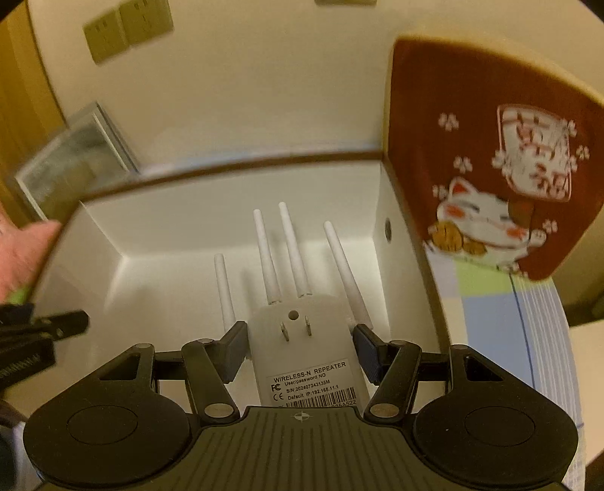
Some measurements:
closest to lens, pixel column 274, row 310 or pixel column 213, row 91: pixel column 274, row 310
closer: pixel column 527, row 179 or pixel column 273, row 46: pixel column 527, row 179
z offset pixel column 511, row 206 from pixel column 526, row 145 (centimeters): 4.6
